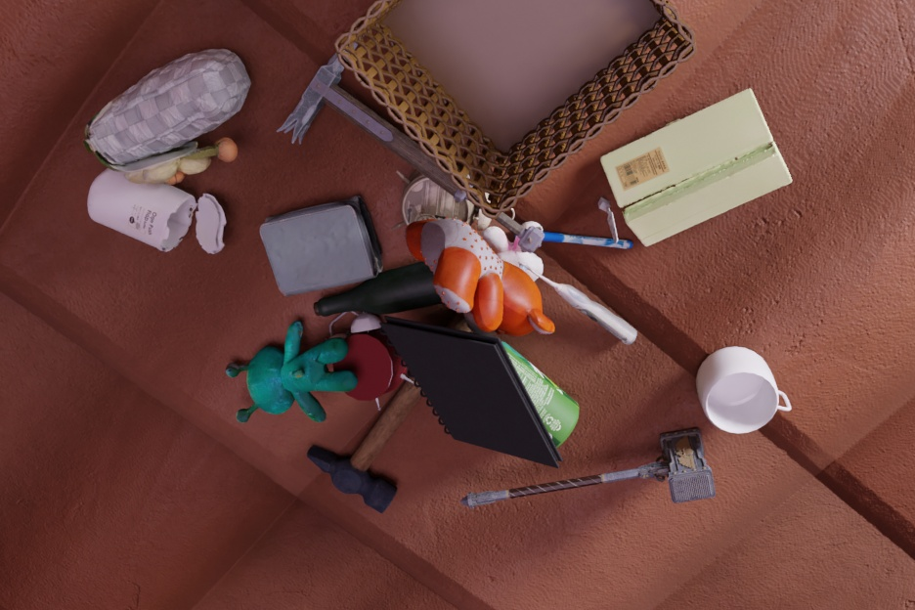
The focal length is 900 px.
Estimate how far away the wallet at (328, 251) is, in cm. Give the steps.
Opposite edges: (268, 260), (376, 234)
True size across the line of sight ~ 13.3 cm
Apparent size = sqrt((376 - 268)**2 + (260 - 234)**2) = 111 px
Distance = focal length * true size / apparent size = 900 * 13.3 / 111 = 107.8 cm
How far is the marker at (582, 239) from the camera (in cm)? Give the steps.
Opposite edges: (543, 237), (633, 245)
True size across the line of sight ~ 10.8 cm
Apparent size = sqrt((633 - 543)**2 + (245 - 237)**2) = 90 px
Distance = focal length * true size / apparent size = 900 * 10.8 / 90 = 108.0 cm
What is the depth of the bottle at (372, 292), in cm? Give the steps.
Opposite edges: (313, 309), (432, 282)
True size across the line of sight ~ 14.9 cm
Apparent size = sqrt((432 - 313)**2 + (309 - 282)**2) = 122 px
Distance = focal length * true size / apparent size = 900 * 14.9 / 122 = 109.9 cm
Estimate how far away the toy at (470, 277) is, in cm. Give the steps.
Opposite edges: (409, 223), (543, 334)
True size across the line of sight ~ 19.2 cm
Apparent size = sqrt((543 - 409)**2 + (334 - 223)**2) = 174 px
Distance = focal length * true size / apparent size = 900 * 19.2 / 174 = 99.3 cm
